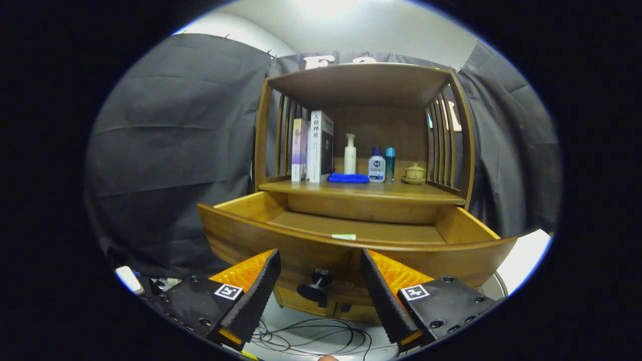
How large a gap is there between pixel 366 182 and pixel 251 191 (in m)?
0.713

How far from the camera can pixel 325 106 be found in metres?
0.643

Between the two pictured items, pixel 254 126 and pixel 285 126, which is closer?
pixel 285 126

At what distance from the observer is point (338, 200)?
487 mm

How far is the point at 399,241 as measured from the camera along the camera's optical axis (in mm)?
331

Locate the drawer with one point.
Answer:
(350, 236)

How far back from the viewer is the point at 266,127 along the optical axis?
1.413 ft

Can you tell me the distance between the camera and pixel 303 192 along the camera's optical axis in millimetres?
385

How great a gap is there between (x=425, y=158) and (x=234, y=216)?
0.689 metres

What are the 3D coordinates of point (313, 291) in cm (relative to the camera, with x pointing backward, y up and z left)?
(-15.3, -13.8, 1.3)

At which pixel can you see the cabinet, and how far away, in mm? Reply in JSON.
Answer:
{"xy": [361, 151], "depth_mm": 667}

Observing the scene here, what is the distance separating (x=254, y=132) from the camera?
0.953 metres

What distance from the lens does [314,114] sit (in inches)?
19.68

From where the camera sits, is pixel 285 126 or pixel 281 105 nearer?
pixel 281 105

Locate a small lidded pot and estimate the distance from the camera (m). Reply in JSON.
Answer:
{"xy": [415, 173], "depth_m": 0.509}

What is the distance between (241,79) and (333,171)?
1.061 metres

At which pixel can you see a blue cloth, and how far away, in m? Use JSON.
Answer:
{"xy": [348, 177], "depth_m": 0.536}

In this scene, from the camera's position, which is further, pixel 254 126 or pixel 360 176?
pixel 254 126

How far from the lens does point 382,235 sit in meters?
0.373

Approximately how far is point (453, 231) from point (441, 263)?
21.3 centimetres

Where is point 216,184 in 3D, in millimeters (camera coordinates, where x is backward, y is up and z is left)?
(-807, 20, 628)
